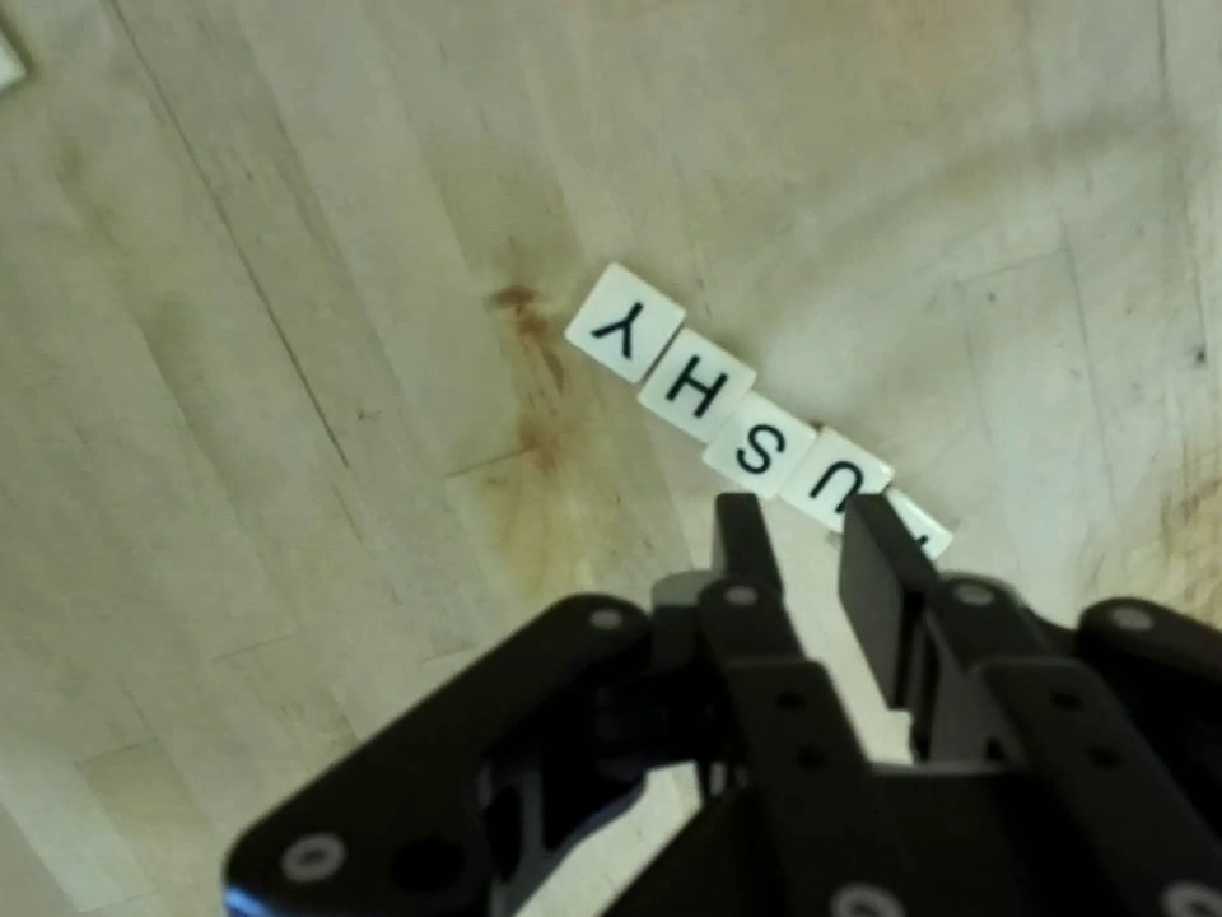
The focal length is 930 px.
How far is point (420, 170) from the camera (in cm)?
18.4
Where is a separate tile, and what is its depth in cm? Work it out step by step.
Pixel: (698, 386)
Endpoints: (660, 362), (734, 410)
Size in the image = √((734 - 660)² + (410 - 362)²) = 88 px
Actual size ≈ 1.9 cm
Depth = focal length · actual size / size in the image = 930 · 1.9 / 88 = 20.1 cm
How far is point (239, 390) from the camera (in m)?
0.200
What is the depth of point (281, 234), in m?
0.189
